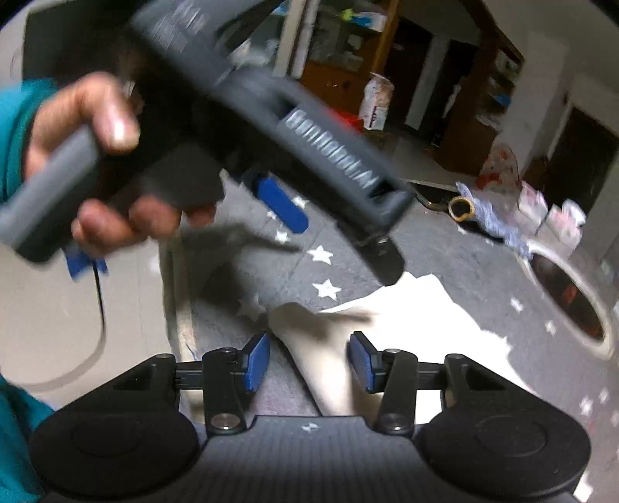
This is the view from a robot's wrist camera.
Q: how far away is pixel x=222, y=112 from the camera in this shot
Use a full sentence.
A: Pixel x=222, y=112 is at a depth of 0.09 meters.
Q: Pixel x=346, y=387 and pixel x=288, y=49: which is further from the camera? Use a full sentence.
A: When pixel x=346, y=387 and pixel x=288, y=49 are compared by camera distance, the farther is pixel x=288, y=49.
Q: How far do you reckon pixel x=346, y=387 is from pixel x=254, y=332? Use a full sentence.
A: As the crow flies, pixel x=346, y=387 to pixel x=254, y=332 is 0.07 meters.
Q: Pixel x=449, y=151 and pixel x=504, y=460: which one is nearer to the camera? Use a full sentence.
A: Comparing pixel x=449, y=151 and pixel x=504, y=460, the smaller distance from the camera belongs to pixel x=504, y=460.
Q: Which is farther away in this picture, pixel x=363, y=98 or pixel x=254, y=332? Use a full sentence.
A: Depth comparison of pixel x=363, y=98 and pixel x=254, y=332: the farther is pixel x=363, y=98.
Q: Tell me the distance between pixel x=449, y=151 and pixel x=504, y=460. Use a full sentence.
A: The segment joining pixel x=449, y=151 and pixel x=504, y=460 has a length of 4.09 meters.
